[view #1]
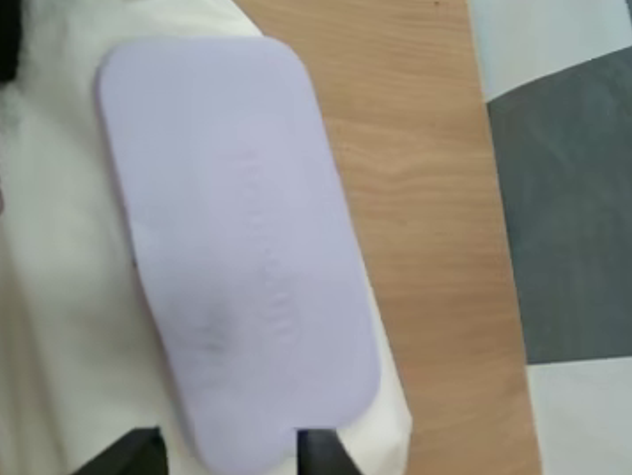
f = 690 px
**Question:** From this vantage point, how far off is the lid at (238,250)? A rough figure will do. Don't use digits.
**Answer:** one hundred ninety-three millimetres

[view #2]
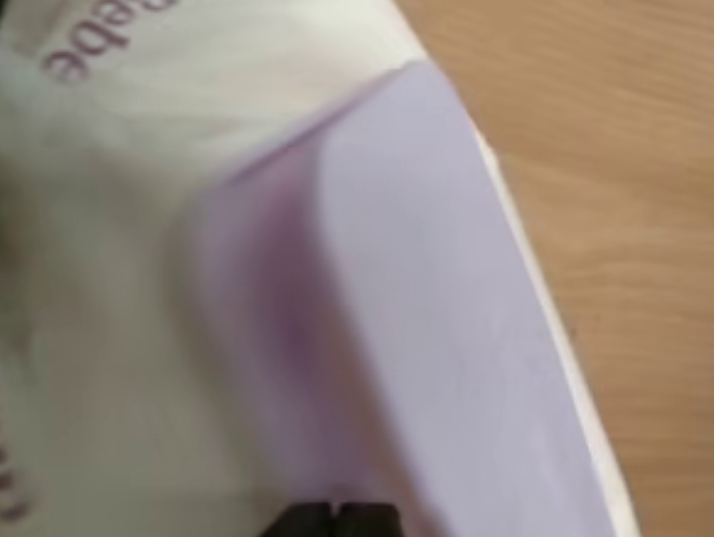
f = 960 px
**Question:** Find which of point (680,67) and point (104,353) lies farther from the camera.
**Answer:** point (680,67)

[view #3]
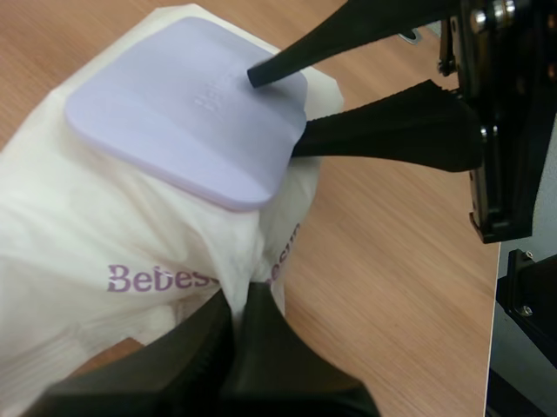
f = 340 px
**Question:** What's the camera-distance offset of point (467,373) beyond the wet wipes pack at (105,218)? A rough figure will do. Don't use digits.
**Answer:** one hundred nine millimetres

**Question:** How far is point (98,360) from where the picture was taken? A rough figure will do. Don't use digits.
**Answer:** one hundred twenty-nine millimetres

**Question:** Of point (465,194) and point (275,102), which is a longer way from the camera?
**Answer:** point (465,194)

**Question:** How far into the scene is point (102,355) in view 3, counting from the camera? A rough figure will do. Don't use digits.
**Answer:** one hundred twenty-nine millimetres

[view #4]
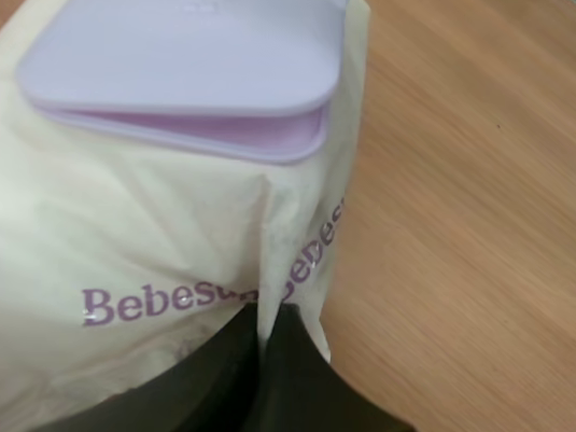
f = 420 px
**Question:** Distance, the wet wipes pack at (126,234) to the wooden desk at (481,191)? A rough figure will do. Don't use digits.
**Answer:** two hundred sixteen millimetres

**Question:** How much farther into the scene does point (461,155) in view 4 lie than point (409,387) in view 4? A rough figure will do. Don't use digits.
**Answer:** ninety millimetres

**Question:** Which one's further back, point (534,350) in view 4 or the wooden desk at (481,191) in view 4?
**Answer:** the wooden desk at (481,191) in view 4

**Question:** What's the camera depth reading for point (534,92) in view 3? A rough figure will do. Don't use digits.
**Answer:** ninety-two millimetres

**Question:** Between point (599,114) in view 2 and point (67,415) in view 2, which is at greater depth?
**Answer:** point (599,114) in view 2

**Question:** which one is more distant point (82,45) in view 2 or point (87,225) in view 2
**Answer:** point (82,45) in view 2

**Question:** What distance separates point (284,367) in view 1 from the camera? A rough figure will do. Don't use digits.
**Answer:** one hundred ninety-four millimetres

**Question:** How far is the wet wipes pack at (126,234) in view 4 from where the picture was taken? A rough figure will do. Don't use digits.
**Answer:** ninety-seven millimetres

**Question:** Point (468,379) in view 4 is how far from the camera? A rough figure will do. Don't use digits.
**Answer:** one hundred seventy-eight millimetres

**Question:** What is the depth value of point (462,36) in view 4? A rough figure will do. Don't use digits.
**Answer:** three hundred forty-three millimetres

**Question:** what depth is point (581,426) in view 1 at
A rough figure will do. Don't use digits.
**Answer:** three hundred sixty-one millimetres

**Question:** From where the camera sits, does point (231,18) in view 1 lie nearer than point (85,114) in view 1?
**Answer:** no

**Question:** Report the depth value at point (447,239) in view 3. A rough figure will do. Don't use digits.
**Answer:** two hundred eighty-one millimetres

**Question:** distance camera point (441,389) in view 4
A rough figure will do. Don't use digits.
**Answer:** one hundred seventy-two millimetres

